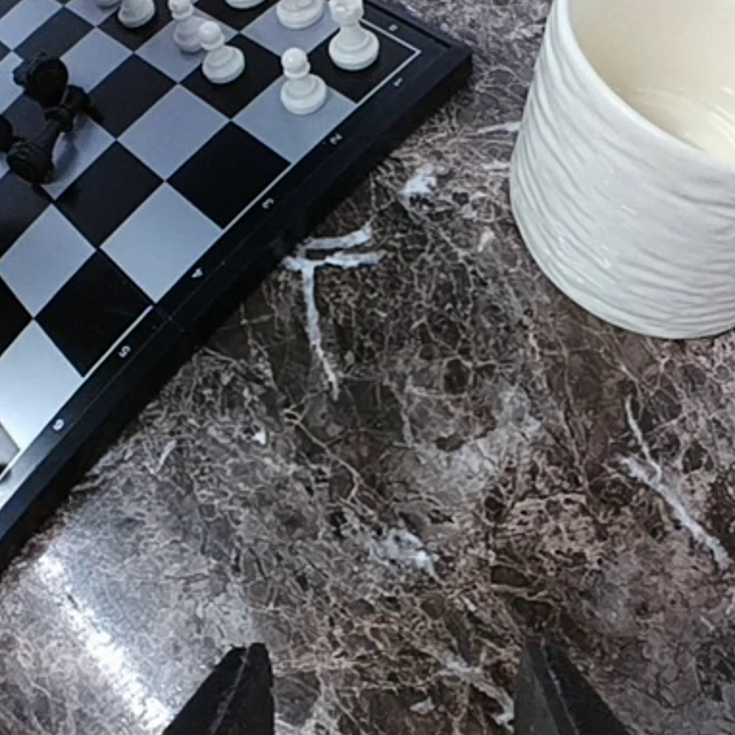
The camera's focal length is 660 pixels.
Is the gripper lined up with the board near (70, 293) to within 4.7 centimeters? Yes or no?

No

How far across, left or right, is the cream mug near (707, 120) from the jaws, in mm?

105 millimeters right, more or less.

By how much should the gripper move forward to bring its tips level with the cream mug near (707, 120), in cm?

Roughly 14.8 centimeters ahead of the tips.

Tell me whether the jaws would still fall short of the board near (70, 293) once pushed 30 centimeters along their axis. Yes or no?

No

